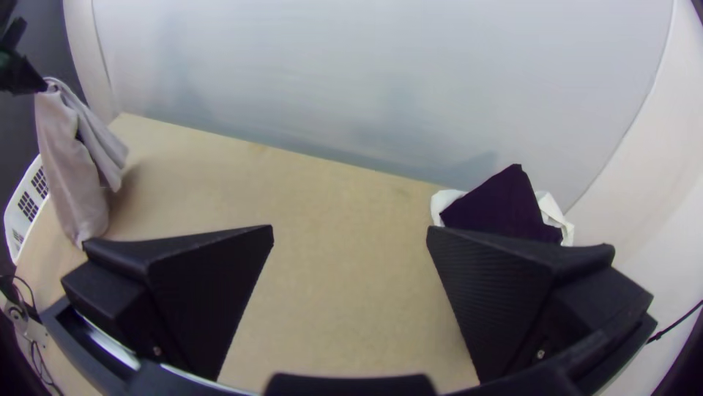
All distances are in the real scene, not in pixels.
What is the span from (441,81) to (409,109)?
0.096m

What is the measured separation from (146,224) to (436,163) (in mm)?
662

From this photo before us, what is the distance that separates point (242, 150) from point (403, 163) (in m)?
0.391

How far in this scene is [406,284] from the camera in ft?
1.117

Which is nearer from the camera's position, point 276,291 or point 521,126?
point 276,291

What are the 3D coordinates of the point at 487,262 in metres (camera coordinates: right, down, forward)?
(0.039, 0.027, 0.062)

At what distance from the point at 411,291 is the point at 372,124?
1.228 feet

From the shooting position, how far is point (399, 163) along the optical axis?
63.8cm

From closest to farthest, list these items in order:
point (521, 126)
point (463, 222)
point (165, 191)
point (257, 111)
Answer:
1. point (463, 222)
2. point (165, 191)
3. point (521, 126)
4. point (257, 111)

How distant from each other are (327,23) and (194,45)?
374 mm

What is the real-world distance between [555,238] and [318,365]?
408 millimetres

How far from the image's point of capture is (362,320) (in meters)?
0.297

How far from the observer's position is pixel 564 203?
585 mm

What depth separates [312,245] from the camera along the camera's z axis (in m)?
0.372

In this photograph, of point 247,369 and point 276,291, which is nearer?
point 247,369

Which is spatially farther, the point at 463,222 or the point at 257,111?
the point at 257,111

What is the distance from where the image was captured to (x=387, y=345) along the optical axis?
273 mm

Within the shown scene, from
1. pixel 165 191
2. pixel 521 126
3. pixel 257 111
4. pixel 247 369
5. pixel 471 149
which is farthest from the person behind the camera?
pixel 257 111

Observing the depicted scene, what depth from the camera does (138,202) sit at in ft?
1.202

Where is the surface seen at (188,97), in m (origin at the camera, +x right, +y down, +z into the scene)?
(-0.500, -0.217, 0.630)

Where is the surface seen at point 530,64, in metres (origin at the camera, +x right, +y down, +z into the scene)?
(0.357, -0.208, 0.378)

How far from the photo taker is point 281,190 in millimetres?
439

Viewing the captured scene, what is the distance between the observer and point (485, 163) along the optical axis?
0.570 meters
